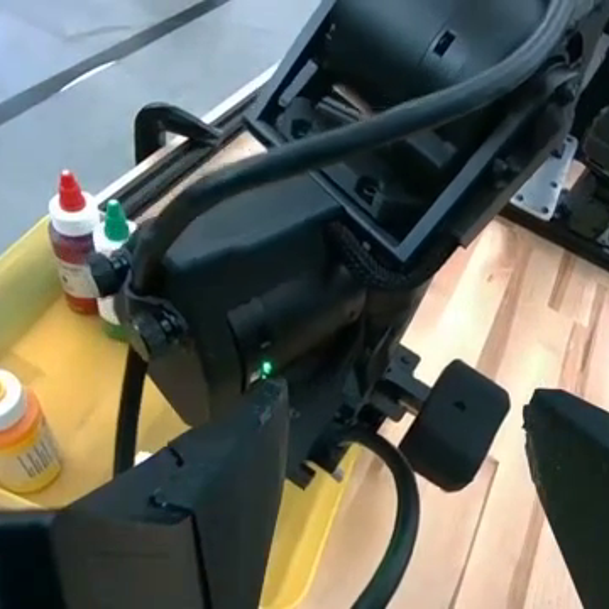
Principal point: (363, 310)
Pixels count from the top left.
Write the position of the small food coloring bottle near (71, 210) relative to the camera as x, y, z, in centimeters, using the axes x right, y forward, z up.
Answer: -17.9, 33.5, 6.1
